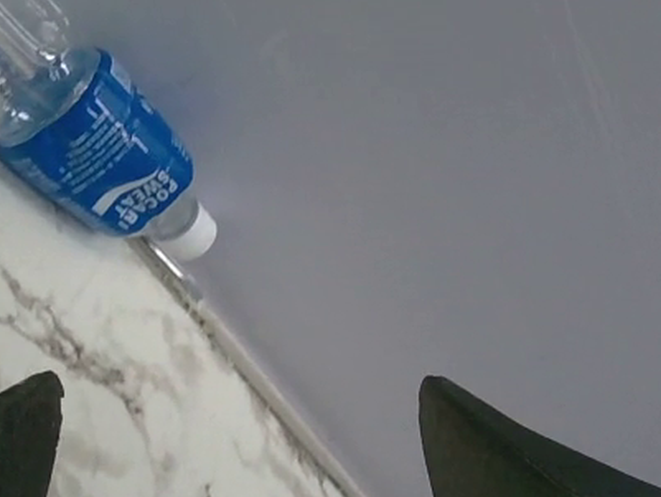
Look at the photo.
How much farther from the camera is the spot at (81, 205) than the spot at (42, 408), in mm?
166

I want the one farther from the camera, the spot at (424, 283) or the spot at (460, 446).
spot at (424, 283)

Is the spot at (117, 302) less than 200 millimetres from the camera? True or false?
false

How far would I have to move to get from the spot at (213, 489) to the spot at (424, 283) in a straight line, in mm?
168

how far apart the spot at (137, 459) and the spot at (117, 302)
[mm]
82

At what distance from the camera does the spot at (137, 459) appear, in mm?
309

